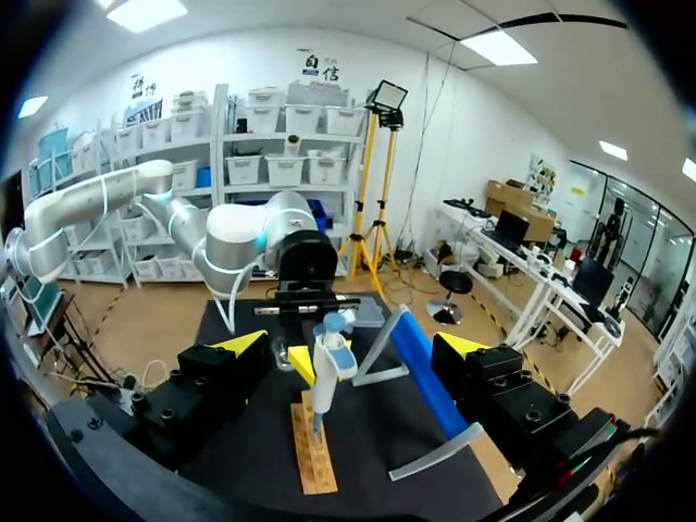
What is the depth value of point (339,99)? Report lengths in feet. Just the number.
6.3
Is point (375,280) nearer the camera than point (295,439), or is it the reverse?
point (295,439)
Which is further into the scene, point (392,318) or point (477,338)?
point (477,338)
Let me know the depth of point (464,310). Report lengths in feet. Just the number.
6.7
